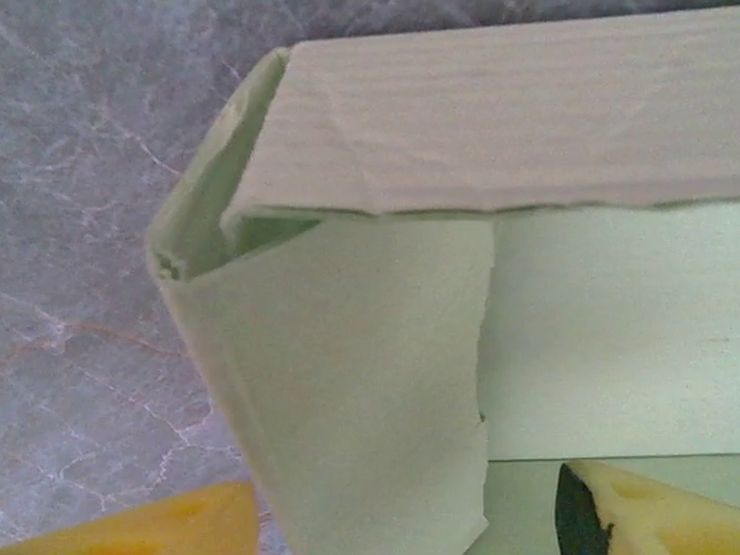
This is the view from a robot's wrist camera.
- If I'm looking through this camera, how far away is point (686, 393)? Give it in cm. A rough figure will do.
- 12cm
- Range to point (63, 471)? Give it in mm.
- 153mm
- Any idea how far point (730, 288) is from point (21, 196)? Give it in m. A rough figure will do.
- 0.12m
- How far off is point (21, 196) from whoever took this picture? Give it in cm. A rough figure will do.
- 9cm
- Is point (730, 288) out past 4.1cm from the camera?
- yes
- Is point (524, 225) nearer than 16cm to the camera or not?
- yes
